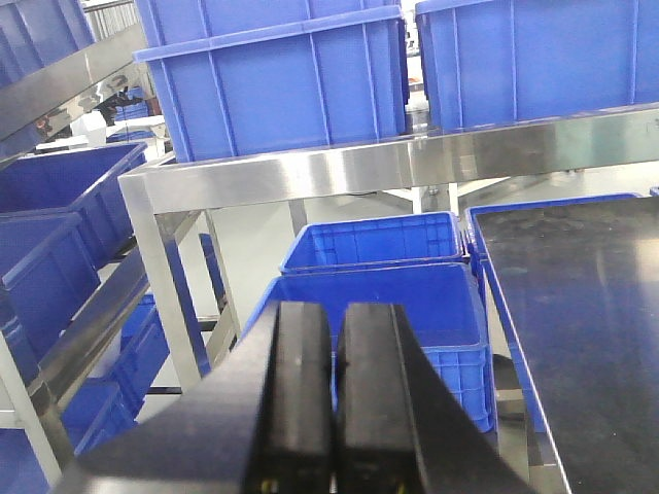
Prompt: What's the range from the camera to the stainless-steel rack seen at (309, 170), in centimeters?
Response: approx. 63.3 cm

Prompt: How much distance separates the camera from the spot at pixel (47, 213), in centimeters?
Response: approx. 106.1 cm

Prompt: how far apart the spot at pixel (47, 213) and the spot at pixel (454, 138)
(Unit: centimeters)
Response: approx. 86.2 cm

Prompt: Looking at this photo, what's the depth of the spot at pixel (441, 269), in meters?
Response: approx. 1.096 m

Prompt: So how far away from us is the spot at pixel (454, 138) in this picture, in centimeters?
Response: approx. 59.3 cm

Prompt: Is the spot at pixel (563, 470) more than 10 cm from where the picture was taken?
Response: yes

